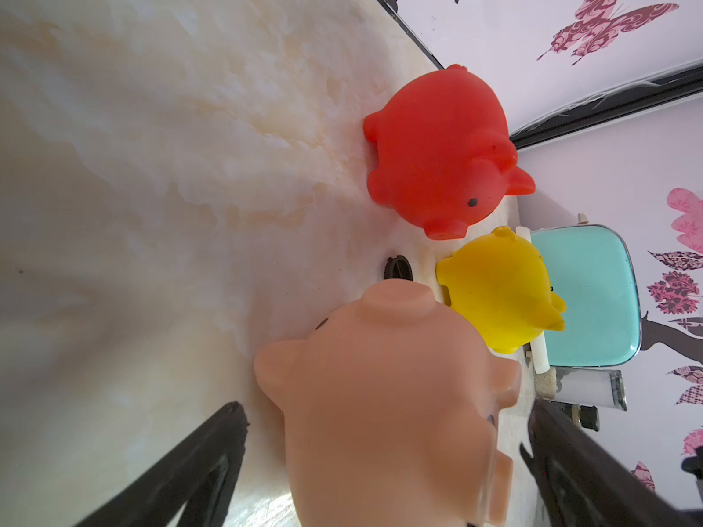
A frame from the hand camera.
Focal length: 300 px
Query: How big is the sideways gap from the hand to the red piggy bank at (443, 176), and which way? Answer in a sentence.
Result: It comes to 40 millimetres right.
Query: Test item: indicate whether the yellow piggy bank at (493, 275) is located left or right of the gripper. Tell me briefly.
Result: Right, judging by the image.
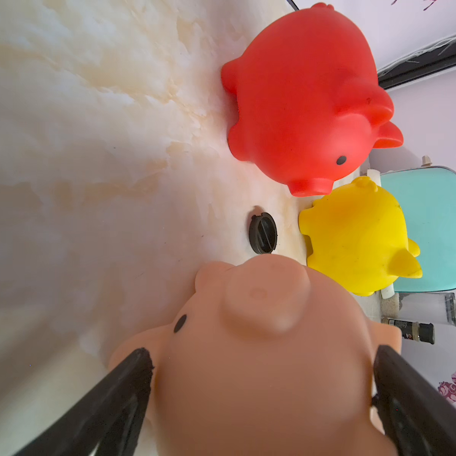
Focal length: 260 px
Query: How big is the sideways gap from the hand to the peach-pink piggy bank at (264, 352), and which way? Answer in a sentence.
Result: It comes to 2 millimetres right.
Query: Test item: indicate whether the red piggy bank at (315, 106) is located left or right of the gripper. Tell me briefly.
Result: Right, judging by the image.
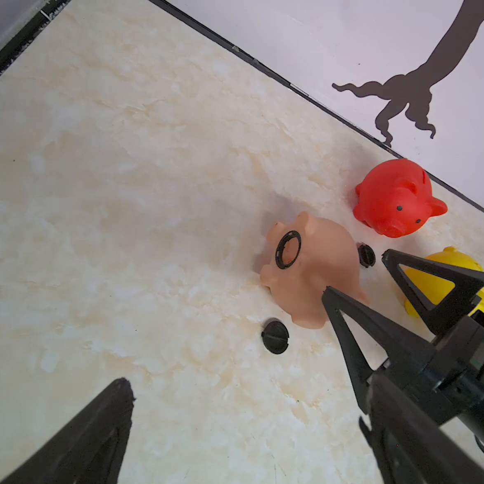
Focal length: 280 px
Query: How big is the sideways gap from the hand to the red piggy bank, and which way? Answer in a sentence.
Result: It comes to 218 millimetres right.
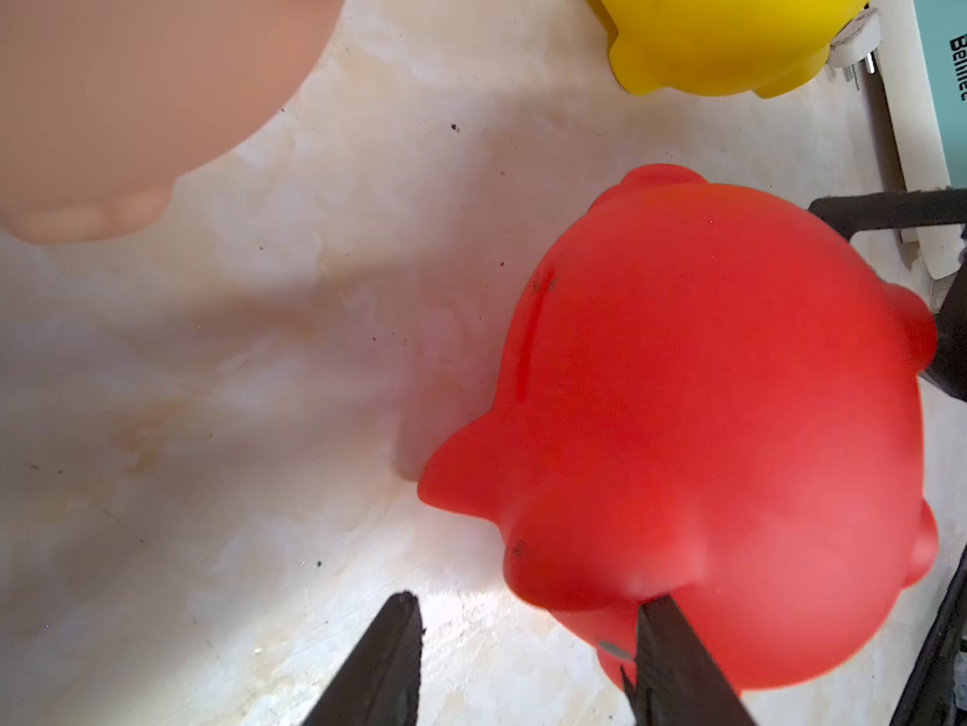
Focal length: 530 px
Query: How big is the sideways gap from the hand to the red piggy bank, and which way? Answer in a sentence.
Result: It comes to 31 millimetres right.
